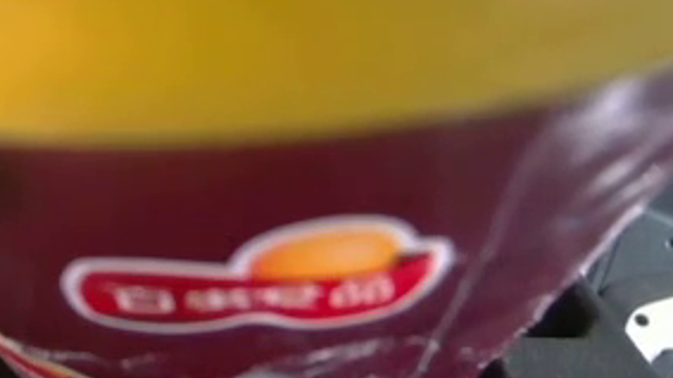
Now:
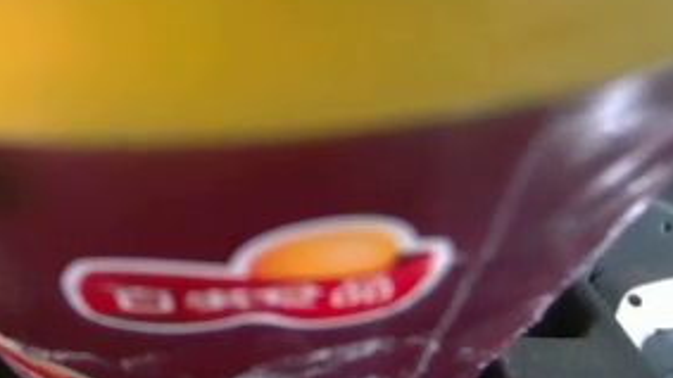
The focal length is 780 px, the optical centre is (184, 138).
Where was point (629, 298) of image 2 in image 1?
[636, 317]
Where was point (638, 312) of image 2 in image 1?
[646, 332]
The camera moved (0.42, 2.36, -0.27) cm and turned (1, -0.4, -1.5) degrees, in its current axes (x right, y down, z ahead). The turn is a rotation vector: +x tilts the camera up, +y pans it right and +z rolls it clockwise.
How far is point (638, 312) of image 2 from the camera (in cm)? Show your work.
Same point in image 1: (646, 332)
Lens distortion: small
With the camera's turn undone = (646, 332) rotated by (-1, 0.4, 1.5) degrees = (650, 360)
Parallax in y = 360 - 312 = 48 px
Pixels from centre = 360 - 138 = 222 px
Depth = (focal length * move down - pixels from centre * move ahead) / parallax = (780 * 2.36 - 222 * (-0.27)) / 48 = (1840.8 - (-59.94)) / 48 = 1900.74 / 48 = 39.6 cm
